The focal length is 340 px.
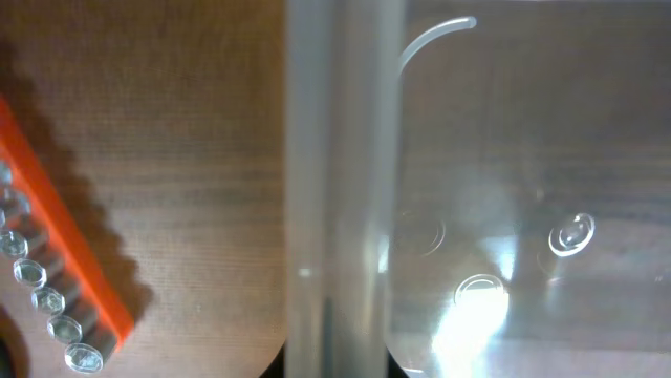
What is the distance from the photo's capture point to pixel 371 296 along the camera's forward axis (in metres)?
0.157

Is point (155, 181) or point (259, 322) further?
point (259, 322)

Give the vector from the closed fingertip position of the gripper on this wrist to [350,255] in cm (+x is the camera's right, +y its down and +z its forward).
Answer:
(0.7, -0.5, 5.4)

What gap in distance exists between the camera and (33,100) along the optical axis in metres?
0.125

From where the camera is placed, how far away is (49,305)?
0.134 m

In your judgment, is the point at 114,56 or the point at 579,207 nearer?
the point at 114,56

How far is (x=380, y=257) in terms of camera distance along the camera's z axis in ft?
0.488

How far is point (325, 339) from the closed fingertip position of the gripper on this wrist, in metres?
0.076

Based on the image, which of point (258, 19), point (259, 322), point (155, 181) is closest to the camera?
point (258, 19)

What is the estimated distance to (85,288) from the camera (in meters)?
0.143

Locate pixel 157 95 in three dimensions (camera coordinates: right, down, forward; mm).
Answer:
(-66, -35, 124)

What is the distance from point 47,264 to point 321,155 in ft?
0.377

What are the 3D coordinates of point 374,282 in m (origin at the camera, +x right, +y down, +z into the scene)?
(0.017, 0.042, 0.154)

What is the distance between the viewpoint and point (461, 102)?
0.125m

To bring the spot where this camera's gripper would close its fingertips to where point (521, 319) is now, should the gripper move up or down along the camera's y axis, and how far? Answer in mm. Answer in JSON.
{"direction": "down", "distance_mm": 28}

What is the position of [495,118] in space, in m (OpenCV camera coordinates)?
(0.059, -0.027, 0.127)

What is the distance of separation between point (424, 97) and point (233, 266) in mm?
106

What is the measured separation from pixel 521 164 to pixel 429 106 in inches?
1.75

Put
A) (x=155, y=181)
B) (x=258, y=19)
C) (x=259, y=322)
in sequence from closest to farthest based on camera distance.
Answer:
1. (x=258, y=19)
2. (x=155, y=181)
3. (x=259, y=322)

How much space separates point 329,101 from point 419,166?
43mm

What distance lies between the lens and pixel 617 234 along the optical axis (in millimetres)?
145

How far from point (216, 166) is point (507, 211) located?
12.0 cm

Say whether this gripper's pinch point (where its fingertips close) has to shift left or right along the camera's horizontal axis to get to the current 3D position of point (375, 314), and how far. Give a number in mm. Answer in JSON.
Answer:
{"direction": "right", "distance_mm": 19}

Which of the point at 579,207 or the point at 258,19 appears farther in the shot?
the point at 579,207

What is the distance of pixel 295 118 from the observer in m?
0.127

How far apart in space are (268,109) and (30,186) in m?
0.096

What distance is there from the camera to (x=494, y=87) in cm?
12.3
